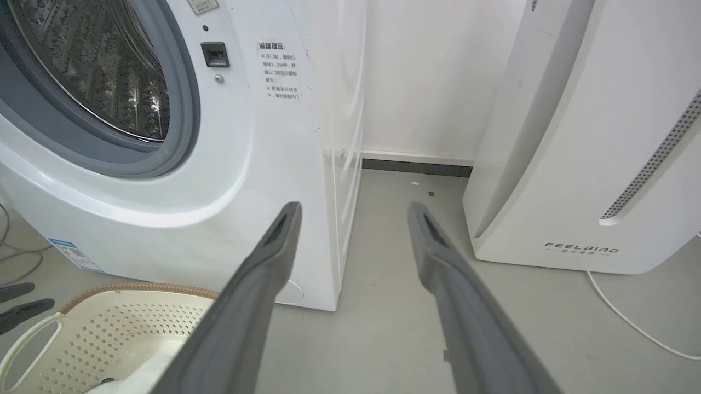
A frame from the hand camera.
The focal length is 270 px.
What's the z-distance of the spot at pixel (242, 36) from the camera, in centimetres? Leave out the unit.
21.8
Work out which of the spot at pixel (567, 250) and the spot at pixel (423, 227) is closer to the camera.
spot at pixel (423, 227)
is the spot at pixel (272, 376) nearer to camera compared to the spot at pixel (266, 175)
Nope.
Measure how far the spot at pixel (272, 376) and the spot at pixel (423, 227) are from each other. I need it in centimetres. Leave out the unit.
51.3
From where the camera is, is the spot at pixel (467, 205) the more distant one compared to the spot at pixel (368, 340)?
Yep.
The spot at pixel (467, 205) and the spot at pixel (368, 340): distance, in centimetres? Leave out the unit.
41.4
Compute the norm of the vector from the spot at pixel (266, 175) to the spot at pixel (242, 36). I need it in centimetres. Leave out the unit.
14.4
